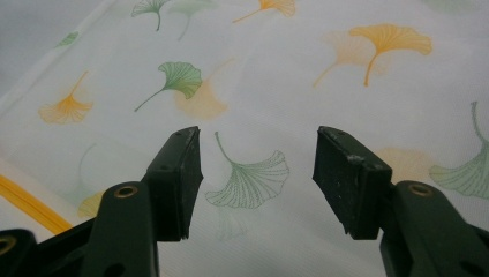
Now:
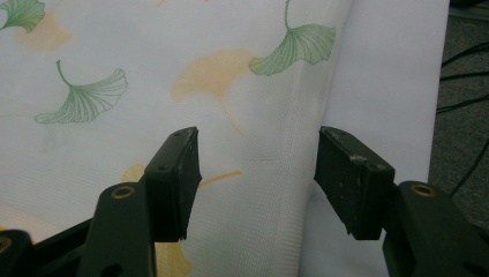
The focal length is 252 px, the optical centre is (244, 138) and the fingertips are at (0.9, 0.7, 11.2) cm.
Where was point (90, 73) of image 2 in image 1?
[250, 151]
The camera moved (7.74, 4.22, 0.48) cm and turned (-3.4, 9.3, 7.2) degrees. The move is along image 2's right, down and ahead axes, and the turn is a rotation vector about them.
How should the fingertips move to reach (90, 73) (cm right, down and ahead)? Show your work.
In image 1: (250, 151)
Lens distortion: small
Corrected for the turn = (250, 151) rotated by (3.4, -9.3, -7.2) degrees = (210, 138)
Parallax in x = 210 - 90 = 120 px
Pixels from centre = 210 - 244 = -34 px
Depth = (focal length * move right - pixels from centre * move ahead) / parallax = (252 * 7.74 - (-34) * 0.48) / 120 = (1950.48 - (-16.32)) / 120 = 1966.8 / 120 = 16.4 cm
Right of the camera = (x - centre x) * depth / focal length = (90 - 244) * 16.4 / 252 = -10.0 cm
Down from the camera = (y - centre y) * depth / focal length = (73 - 138) * 16.4 / 252 = -4.2 cm
From the fingertips = (right, down, depth) - fingertips = (-10.0, -4.2, 16.4) - (0.9, 0.7, 11.2) = (-10.9, -4.9, 5.2) cm
If I closed now, would that point be between the fingertips? no
